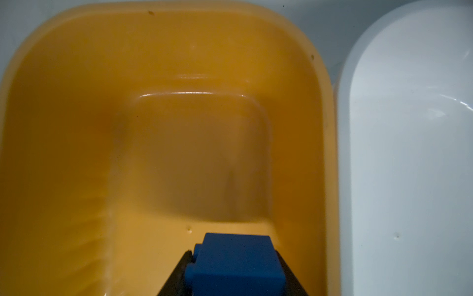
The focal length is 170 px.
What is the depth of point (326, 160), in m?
0.073
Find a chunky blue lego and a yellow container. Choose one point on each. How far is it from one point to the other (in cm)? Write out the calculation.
Chunky blue lego: pixel (235, 267), depth ~ 6.9 cm
Yellow container: pixel (51, 102), depth ~ 10.0 cm
Difference in the image plane ~ 13.3 cm
Depth difference = 10.0 - 6.9 = 3.1 cm
Distance = sqrt(difference in the image plane**2 + depth difference**2) = sqrt(13.3**2 + 3.1**2) = 13.7 cm
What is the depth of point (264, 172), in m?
0.135
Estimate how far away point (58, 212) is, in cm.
10.6
